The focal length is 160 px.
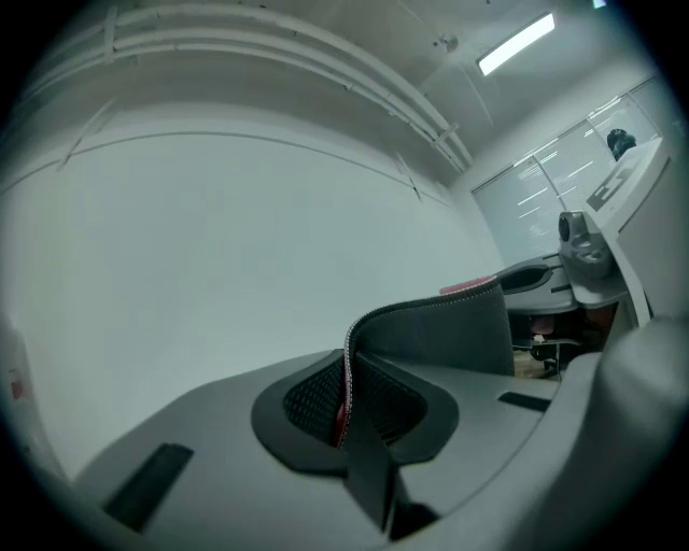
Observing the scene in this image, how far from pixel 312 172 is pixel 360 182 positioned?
30.4 cm

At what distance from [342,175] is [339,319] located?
752mm

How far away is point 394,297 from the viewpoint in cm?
70.8

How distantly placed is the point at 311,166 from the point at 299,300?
2.192 ft

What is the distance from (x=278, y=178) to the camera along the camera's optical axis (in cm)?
59.4

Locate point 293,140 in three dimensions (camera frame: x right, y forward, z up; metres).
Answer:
(-0.291, 0.725, 0.739)

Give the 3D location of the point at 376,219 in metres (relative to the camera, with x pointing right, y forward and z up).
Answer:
(0.161, 0.834, 0.294)

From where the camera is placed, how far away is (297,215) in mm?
586

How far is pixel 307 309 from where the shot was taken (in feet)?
1.619

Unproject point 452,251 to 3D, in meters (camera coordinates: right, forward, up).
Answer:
(0.926, 1.260, 0.198)

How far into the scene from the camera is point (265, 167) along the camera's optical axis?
22.74 inches

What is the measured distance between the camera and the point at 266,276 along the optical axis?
1.508 feet

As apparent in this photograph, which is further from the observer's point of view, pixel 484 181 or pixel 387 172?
pixel 484 181

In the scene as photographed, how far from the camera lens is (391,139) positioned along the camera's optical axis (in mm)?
1557

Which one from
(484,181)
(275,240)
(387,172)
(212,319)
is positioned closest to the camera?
(212,319)

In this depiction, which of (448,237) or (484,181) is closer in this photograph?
(448,237)

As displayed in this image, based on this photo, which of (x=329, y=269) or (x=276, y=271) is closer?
(x=276, y=271)

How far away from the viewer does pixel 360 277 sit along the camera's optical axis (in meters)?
0.646

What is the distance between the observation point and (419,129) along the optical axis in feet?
4.200

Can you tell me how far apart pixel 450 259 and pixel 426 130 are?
4.711ft

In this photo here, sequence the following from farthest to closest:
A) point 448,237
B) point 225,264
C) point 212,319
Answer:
point 448,237 → point 225,264 → point 212,319

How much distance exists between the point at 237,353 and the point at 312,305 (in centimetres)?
25.8

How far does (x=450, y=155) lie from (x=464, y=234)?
105.8 centimetres
